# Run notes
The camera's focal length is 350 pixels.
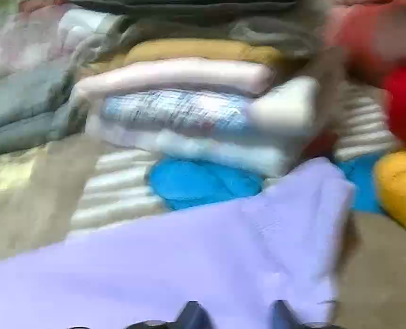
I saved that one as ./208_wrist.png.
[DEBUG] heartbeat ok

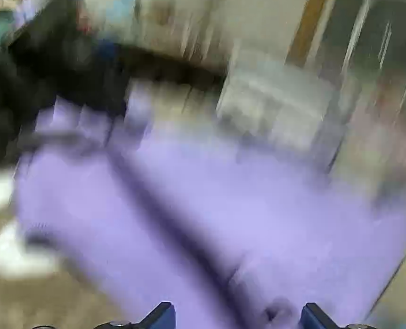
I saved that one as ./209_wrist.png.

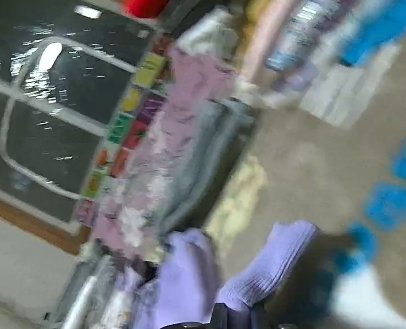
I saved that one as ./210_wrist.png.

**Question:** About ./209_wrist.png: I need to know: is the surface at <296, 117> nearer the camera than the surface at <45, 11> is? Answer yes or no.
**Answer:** No.

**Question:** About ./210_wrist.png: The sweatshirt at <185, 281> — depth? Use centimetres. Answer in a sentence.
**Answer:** The estimated depth of the sweatshirt at <185, 281> from the camera is 36.0 cm.

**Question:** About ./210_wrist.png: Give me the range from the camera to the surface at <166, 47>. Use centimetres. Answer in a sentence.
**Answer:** Measured from the camera, the surface at <166, 47> is 172.2 cm away.

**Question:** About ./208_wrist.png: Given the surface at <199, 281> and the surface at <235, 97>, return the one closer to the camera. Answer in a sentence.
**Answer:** Of the surface at <199, 281> and the surface at <235, 97>, the shallower in depth is the surface at <199, 281>.

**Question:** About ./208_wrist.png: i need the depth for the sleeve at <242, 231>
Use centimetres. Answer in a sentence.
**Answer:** The range from the camera to the sleeve at <242, 231> is 16.6 cm.

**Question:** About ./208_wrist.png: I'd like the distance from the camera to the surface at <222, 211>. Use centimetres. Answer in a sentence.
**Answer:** The distance from the camera to the surface at <222, 211> is 18.1 cm.

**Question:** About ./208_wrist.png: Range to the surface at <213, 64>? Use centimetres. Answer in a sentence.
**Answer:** The surface at <213, 64> lies at roughly 23.3 cm from the camera.

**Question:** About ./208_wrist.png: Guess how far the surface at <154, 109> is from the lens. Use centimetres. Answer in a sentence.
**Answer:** The depth of the surface at <154, 109> is 26.8 cm.

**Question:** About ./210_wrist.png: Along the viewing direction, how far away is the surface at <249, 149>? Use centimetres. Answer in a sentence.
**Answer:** Measured from the camera, the surface at <249, 149> is 49.3 cm away.

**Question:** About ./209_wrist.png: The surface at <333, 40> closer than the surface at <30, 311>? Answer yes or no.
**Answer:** No.

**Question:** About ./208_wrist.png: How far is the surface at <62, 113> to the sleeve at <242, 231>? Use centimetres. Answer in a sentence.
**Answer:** A straight line from the surface at <62, 113> to the sleeve at <242, 231> would be 31.7 cm long.

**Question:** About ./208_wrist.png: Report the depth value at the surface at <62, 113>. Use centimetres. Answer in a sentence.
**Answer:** The surface at <62, 113> sits 40.1 cm from the camera.

